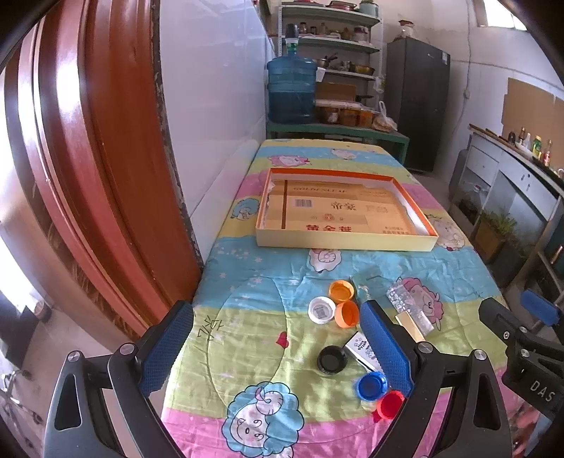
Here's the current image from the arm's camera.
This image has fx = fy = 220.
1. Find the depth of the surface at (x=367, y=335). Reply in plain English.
Along the camera's viewing axis, the surface at (x=367, y=335) is 9.8 cm out.
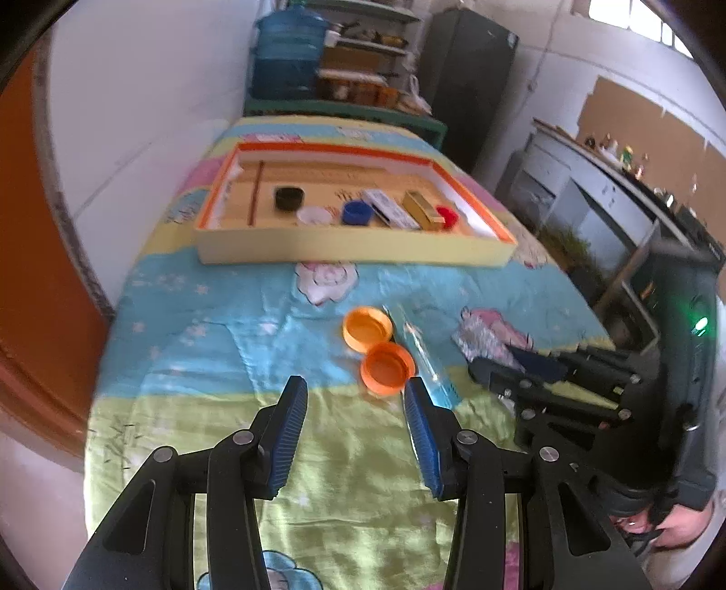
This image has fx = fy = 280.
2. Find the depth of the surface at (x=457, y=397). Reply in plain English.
Along the camera's viewing axis, the surface at (x=457, y=397) is 16.1 cm out.
